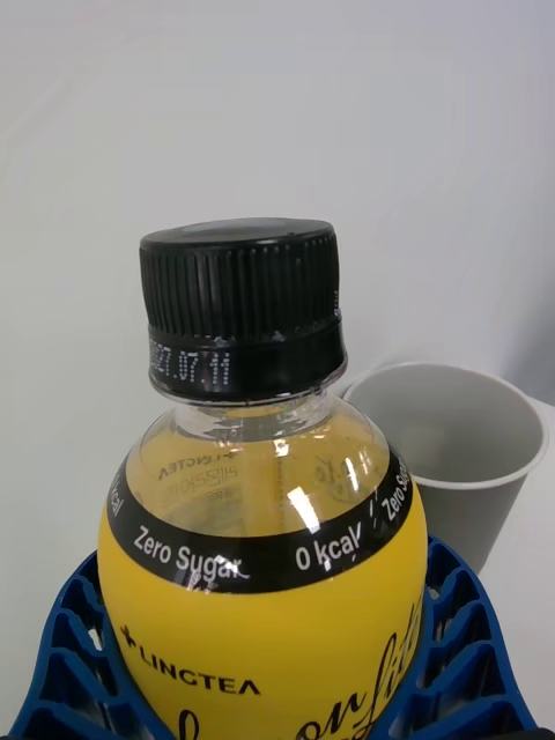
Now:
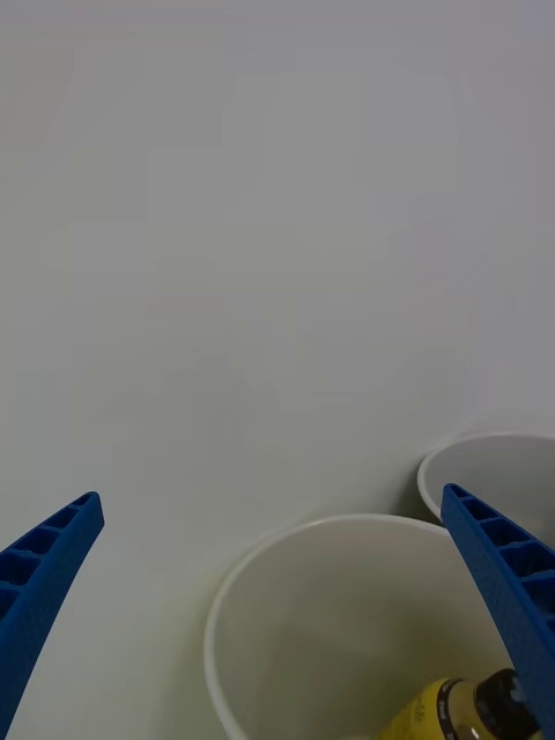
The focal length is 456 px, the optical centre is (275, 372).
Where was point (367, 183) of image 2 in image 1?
[289, 165]
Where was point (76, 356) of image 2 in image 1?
[38, 366]
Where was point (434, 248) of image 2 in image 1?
[355, 214]
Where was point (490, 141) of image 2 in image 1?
[412, 103]
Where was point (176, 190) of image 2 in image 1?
[108, 206]
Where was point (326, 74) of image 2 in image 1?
[246, 63]
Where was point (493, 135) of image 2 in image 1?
[414, 97]
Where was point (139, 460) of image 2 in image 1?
[102, 436]
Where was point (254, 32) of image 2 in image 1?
[170, 34]
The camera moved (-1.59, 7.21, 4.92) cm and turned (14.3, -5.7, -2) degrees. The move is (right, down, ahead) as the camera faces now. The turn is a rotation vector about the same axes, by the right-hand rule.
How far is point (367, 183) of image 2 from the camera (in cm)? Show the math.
In image 1: (289, 165)
Lens distortion: small
Without the rotation = (289, 165) rotated by (-14.3, 5.7, 2) degrees = (337, 291)
Shift in y = 291 - 183 = 108 px
Pixels from centre = 291 - 372 = -81 px
Depth = (focal length * move down - pixels from centre * move ahead) / shift = (456 * 7.21 - (-81) * 4.92) / 108 = (3287.76 - (-398.52)) / 108 = 3686.28 / 108 = 34.1 cm
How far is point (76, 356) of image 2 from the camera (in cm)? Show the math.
In image 1: (38, 366)
Lens distortion: small
Without the rotation = (38, 366) rotated by (-14.3, 5.7, 2) degrees = (86, 472)
Shift in y = 472 - 356 = 116 px
Pixels from centre = 472 - 372 = 100 px
Depth = (focal length * move down - pixels from centre * move ahead) / shift = (456 * 7.21 - 100 * 4.92) / 116 = (3287.76 - 492) / 116 = 2795.76 / 116 = 24.1 cm
